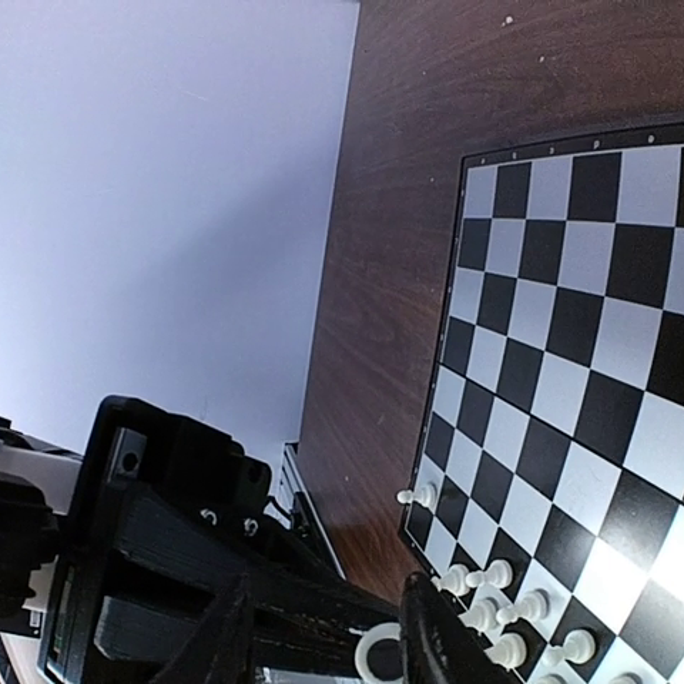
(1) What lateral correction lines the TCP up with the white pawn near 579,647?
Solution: right 0.108 metres
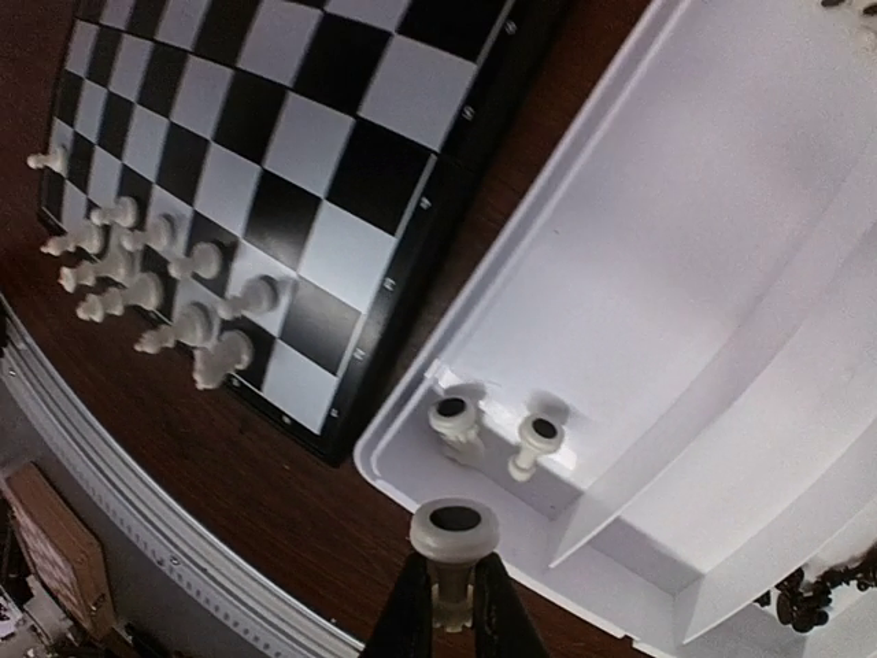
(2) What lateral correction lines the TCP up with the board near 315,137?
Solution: left 0.049 metres
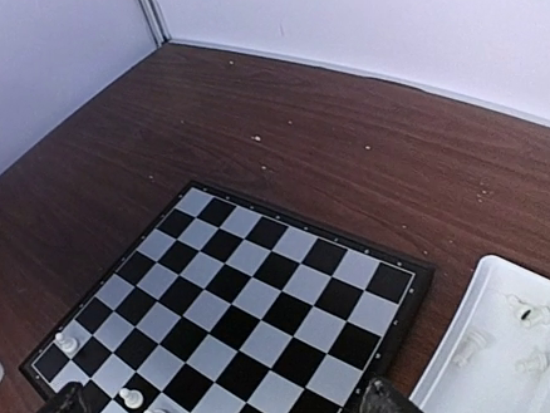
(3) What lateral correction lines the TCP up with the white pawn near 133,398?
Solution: left 0.072 metres
